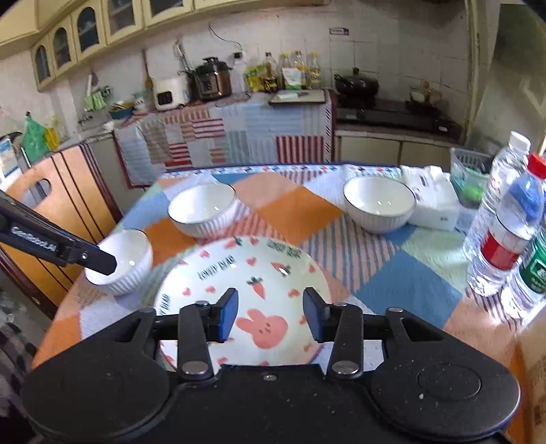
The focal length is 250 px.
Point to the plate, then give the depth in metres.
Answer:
(245, 269), 0.330 metres

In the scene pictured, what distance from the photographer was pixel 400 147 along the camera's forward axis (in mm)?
1135

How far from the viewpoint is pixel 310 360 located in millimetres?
211

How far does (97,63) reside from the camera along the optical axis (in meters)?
1.35

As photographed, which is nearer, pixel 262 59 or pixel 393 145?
pixel 393 145

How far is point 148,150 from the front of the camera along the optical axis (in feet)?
4.57

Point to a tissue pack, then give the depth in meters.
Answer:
[433,198], 0.365 meters

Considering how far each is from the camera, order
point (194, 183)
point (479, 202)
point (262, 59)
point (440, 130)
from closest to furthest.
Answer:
point (479, 202) → point (194, 183) → point (440, 130) → point (262, 59)

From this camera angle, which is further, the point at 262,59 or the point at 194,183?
the point at 262,59

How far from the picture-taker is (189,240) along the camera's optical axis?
433 mm

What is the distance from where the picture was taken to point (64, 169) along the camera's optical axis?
49.3 cm

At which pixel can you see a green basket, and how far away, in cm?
(470, 178), 30.2 cm

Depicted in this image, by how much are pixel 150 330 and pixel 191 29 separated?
6.053 feet

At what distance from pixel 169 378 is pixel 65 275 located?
68.0cm

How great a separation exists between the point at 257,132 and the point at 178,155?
1.670 feet

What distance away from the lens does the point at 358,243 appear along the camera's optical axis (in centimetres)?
38.0

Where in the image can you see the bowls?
(119, 263)

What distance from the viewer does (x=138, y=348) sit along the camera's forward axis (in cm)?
6.2

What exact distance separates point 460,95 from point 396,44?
488 mm

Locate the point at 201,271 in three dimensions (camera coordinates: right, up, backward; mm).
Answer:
(-88, -43, -322)

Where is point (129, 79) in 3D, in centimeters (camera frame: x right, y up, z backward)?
(-107.4, 121.1, -145.5)
